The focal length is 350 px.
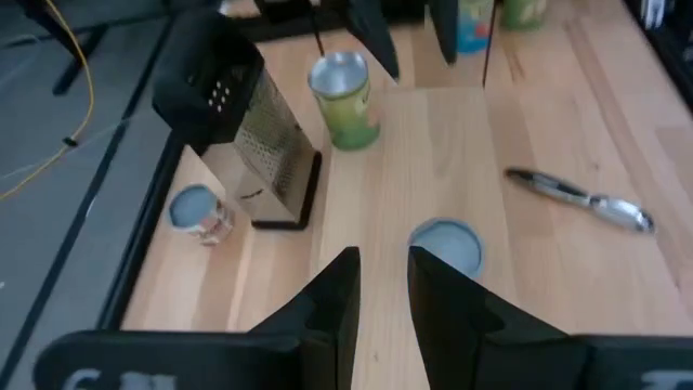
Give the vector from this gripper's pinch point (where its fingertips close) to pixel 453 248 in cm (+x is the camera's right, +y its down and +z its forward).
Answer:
(7.8, 2.4, 19.0)

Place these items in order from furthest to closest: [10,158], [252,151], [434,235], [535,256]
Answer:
[10,158], [535,256], [252,151], [434,235]

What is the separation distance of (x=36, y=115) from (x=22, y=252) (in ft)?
3.758

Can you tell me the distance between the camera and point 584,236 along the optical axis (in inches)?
14.91

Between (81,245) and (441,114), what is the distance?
1863 mm

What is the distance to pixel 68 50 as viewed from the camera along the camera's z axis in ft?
8.307

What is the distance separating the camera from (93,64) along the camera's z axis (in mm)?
2519

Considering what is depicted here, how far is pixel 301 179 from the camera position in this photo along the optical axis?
46.1cm

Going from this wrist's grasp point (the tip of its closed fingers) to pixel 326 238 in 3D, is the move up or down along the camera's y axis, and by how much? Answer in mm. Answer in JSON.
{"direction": "down", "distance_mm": 26}

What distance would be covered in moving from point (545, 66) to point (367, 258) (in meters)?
0.400

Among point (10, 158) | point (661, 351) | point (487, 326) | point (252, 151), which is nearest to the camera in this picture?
point (661, 351)

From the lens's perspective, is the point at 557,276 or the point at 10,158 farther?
the point at 10,158

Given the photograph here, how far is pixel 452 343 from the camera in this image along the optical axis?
0.070 metres

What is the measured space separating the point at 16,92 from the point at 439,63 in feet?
10.747

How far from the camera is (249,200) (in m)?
0.412

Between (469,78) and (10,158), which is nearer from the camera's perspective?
(469,78)

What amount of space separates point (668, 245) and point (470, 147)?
222mm

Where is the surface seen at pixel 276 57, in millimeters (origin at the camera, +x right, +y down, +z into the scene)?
(-137, -265, 658)

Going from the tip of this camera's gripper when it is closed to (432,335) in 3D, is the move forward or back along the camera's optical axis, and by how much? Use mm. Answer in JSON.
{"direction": "back", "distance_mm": 28}

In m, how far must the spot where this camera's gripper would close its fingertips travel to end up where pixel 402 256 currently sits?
0.261

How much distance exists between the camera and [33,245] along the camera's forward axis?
5.614ft

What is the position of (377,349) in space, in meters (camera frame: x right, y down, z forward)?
(0.026, 0.138, 0.321)

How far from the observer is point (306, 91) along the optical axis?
0.592 meters

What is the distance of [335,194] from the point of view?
16.52 inches

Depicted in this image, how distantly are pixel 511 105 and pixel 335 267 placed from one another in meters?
0.486

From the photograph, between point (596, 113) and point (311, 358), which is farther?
point (596, 113)

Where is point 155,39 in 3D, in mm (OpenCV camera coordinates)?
(-1403, -1150, 2511)
